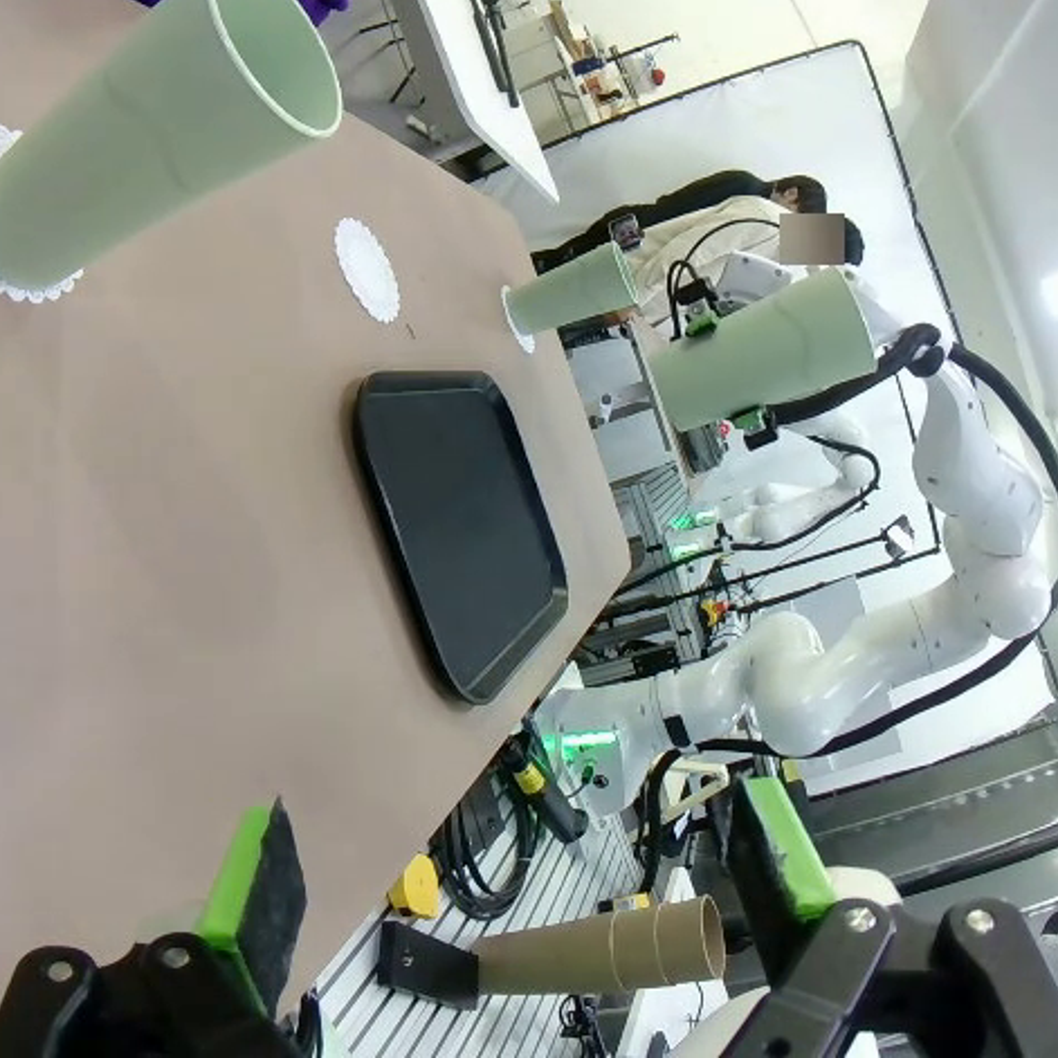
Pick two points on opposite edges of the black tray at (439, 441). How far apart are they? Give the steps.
Actual size: about 27.8 cm
Edges: (413, 372), (516, 670)
Apparent size = sqrt((516 - 413)^2 + (670 - 372)^2) = 315 px
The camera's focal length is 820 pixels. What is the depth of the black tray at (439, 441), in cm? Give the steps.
Distance from the camera = focal length * actual size / apparent size = 820 * 27.8 / 315 = 72.4 cm
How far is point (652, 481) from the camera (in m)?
2.55
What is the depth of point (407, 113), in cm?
279.6
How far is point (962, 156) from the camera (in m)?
3.98
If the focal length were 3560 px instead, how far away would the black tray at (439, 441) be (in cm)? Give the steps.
Distance from the camera = focal length * actual size / apparent size = 3560 * 27.8 / 315 = 314.2 cm
